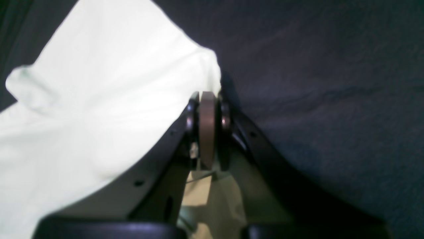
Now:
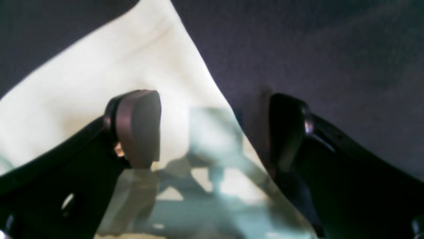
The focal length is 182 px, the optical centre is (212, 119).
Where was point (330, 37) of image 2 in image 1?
[222, 12]
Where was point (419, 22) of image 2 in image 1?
out of view
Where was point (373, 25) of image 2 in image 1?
out of view
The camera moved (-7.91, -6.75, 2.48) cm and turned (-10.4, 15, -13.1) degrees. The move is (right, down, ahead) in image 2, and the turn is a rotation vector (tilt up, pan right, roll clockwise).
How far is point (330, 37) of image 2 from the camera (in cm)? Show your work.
In image 1: (222, 12)
Lens distortion: small
Without the rotation = (222, 12) rotated by (10.4, -15, 13.1) degrees = (204, -38)
Shift in x = 204 - 330 = -126 px
Pixels from centre = 204 - 212 = -8 px
Depth = (focal length * move right - pixels from centre * move ahead) / shift = (182 * (-7.91) - (-8) * 2.48) / (-126) = (-1439.62 - (-19.84)) / (-126) = -1419.78 / (-126) = 11.3 cm
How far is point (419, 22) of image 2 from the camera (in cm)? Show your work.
In image 1: out of view, so can't triangulate
Estimated depth ≈ 11.1 cm
